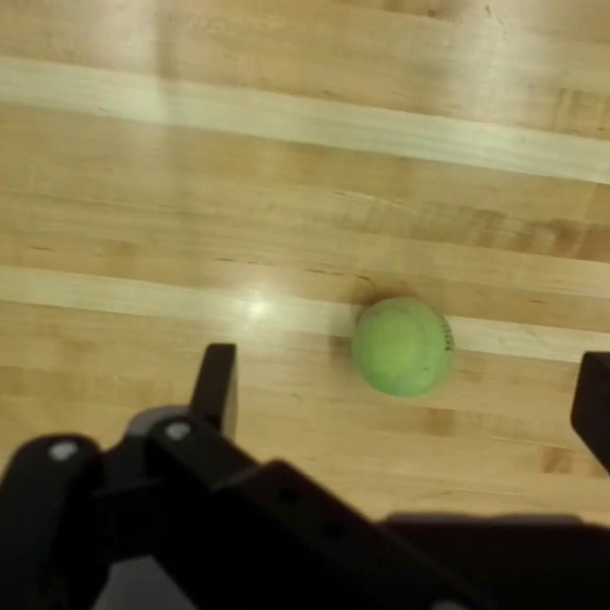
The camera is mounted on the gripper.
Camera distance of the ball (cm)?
The camera is 37.7cm from the ball.
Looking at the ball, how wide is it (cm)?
I'd say 6.4cm.
